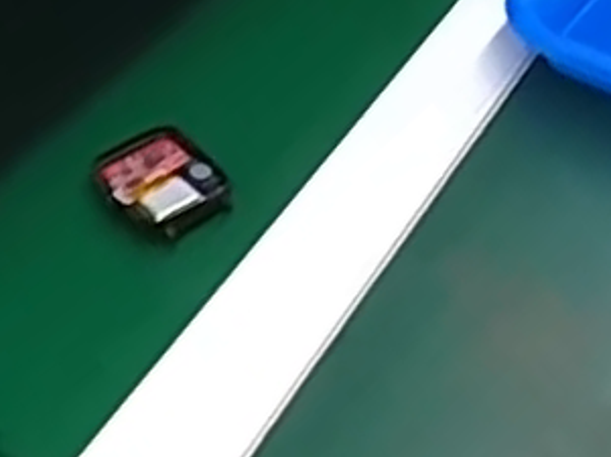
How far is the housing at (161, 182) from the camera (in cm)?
45.2
